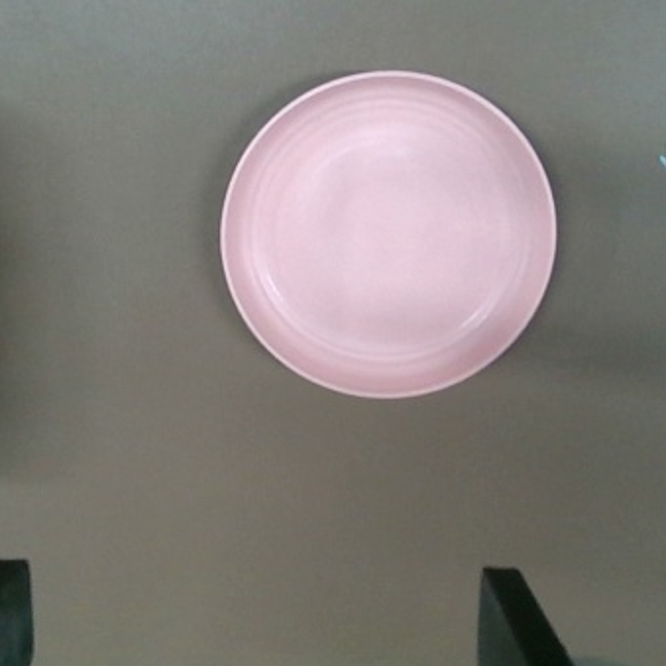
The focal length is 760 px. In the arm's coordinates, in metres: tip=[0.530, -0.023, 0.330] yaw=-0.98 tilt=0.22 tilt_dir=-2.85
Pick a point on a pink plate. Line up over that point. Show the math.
Pink plate: pixel (388, 224)
Where the gripper would land: (321, 263)
Error right in the image ≈ 0.041 m
Error up in the image ≈ 0.024 m
Image right, in the arm's axes = (cos(yaw), sin(yaw)) = (cos(-0.98), sin(-0.98)) = (0.557, -0.830)
Image up, in the arm's axes = (-sin(yaw), cos(yaw)) = (0.830, 0.557)
Move = error right * image right + error up * image up = 0.041 * (0.557, -0.830) + 0.024 * (0.830, 0.557) = (0.043, -0.021) m
Target = tip + move = (0.530, -0.023) + (0.043, -0.021) = (0.573, -0.044) m
Length of the move = sqrt(0.043^2 + (-0.021)^2) = 0.048 m
Lined up before the move (within 0.02 m)? 0.048 >= 0.02, so no
